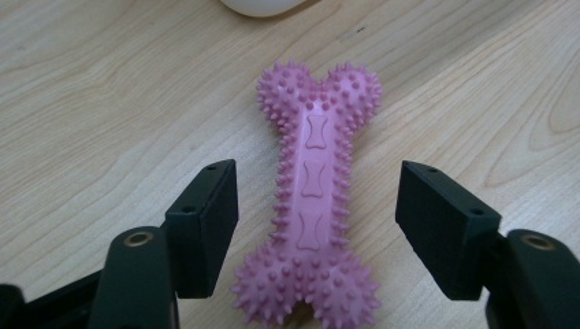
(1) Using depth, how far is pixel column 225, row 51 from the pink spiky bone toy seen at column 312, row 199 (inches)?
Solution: My estimate is 4.2 in.
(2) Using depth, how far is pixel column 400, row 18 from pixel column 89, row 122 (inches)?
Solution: My estimate is 7.4 in.
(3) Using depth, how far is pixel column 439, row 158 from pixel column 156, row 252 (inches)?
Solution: My estimate is 5.4 in.
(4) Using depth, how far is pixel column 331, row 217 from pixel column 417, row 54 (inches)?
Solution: My estimate is 4.4 in.
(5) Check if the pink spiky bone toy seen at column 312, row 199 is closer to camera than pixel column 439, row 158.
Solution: yes
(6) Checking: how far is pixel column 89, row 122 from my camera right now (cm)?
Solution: Estimated at 16.3 cm.
